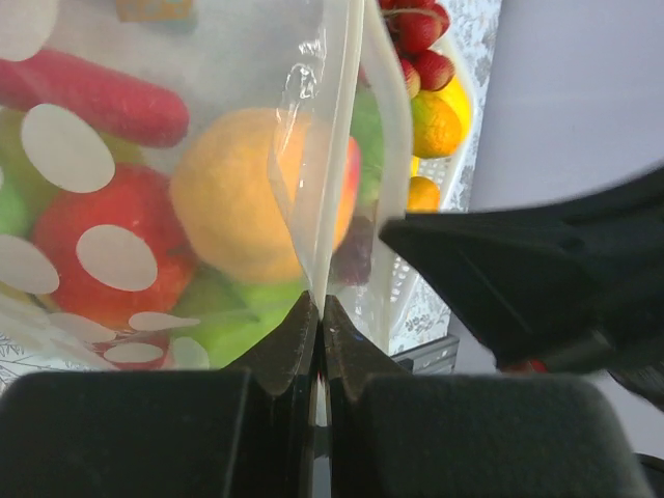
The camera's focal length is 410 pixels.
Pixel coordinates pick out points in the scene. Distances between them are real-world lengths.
### How much distance lies between the point at (289,313) and the point at (253,82), point to point? Reply in plain English.
Close to 8.6 cm.

### Give me the range from the camera to the point at (253,82). Reply in plain English.
14.7 cm from the camera.

### What distance is the point at (489,268) from the camera at? Reply in plain English.
It's 18.6 cm away.

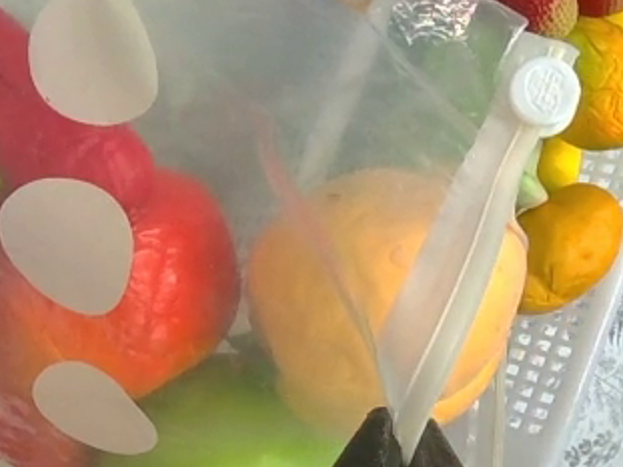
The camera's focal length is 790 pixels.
### How much distance lies between the point at (171,405) and the point at (217,315), point to point? Reply in plain English.
Close to 2.7 cm.

### Give me the range from the camera to the point at (155,285). Reply in plain English.
20.7 cm from the camera.

### What distance is the point at (205,153) from the camera at? Reply in plain English.
It's 21.5 cm away.

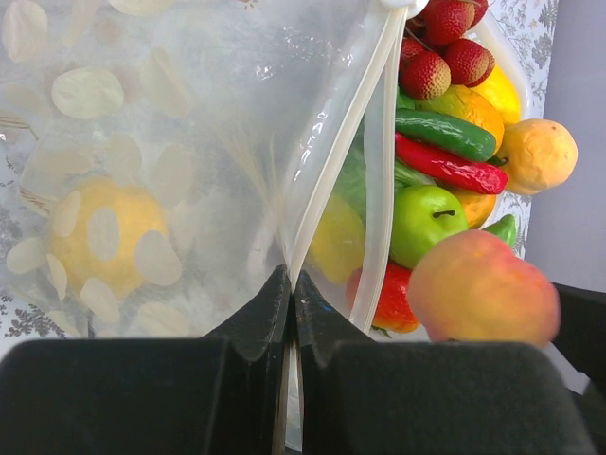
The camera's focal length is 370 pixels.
### How much distance lies between the point at (492,73) and the point at (527,238), point to point? Reply in plain English.
Close to 45.4 cm.

### Give me the range from the camera to the point at (115,66). Reply in plain English.
28.9 cm from the camera.

### What distance is the point at (212,391) from the camera at? Reply in plain English.
It's 3.0 cm away.

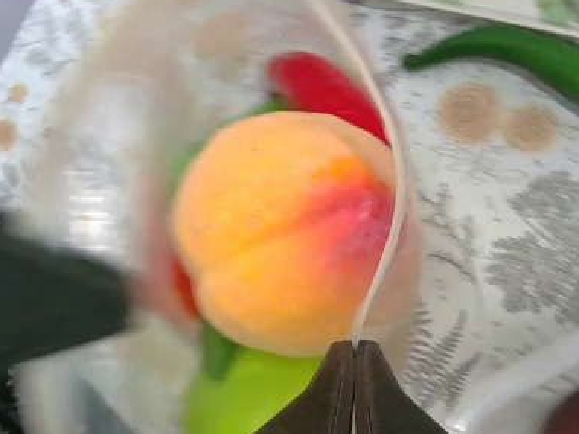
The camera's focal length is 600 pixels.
### How much distance lies between the point at (480,373) and the point at (573,322), point to point? Reply in plain English.
Close to 6.5 cm.

### Give me the range from the camera to the point at (540,264). Reply in plain English.
34.7 cm from the camera.

### What distance is the point at (573,322) from the camera at? Reply in plain English.
It's 33.5 cm away.

